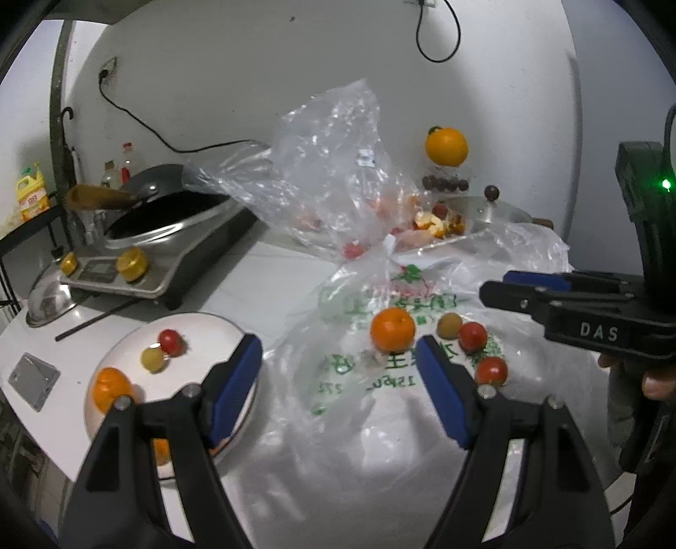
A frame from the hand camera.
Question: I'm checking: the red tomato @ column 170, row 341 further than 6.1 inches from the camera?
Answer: yes

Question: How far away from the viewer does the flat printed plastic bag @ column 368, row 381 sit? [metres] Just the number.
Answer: 0.200

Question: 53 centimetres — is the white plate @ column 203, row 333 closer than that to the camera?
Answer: yes

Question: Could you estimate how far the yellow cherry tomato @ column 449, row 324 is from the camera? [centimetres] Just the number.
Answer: 22.6

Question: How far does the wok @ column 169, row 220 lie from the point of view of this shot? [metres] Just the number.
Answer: 0.334

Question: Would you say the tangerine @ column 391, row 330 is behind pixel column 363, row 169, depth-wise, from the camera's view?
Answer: no

